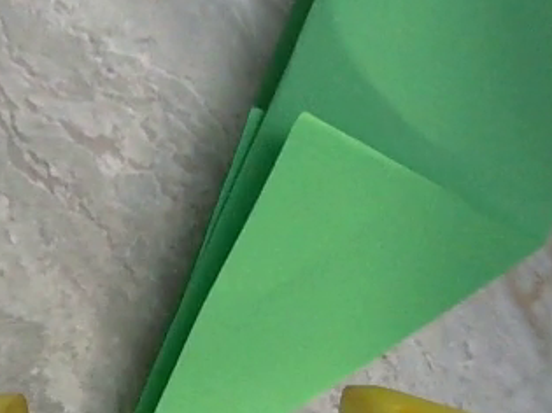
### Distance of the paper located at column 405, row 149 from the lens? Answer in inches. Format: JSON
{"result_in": 6.0}

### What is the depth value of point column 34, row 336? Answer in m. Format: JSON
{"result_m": 0.135}

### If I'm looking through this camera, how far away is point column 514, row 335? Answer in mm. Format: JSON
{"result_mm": 193}

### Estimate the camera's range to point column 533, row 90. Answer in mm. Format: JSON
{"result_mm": 168}

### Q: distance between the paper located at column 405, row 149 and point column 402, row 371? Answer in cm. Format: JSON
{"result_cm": 5.9}

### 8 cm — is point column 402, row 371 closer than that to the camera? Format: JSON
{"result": false}

